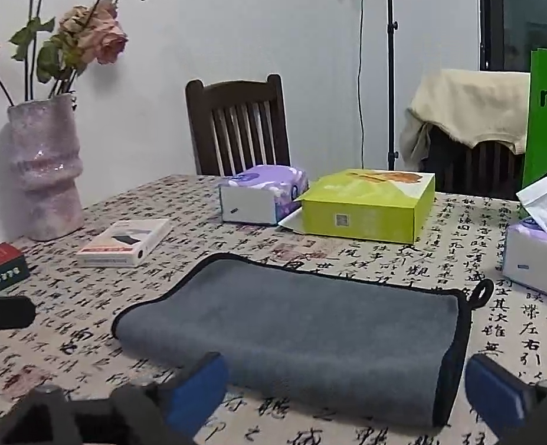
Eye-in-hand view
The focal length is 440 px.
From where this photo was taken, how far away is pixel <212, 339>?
Around 34.1 centimeters
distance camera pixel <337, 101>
Around 186.1 centimeters
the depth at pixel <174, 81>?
Around 108.7 centimeters
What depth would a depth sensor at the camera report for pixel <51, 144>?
Around 67.2 centimeters
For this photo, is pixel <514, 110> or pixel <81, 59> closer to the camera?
Pixel <81, 59>
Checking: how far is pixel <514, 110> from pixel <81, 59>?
Around 126.9 centimeters
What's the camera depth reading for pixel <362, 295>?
Around 41.9 centimeters
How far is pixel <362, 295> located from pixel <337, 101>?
Around 157.3 centimeters
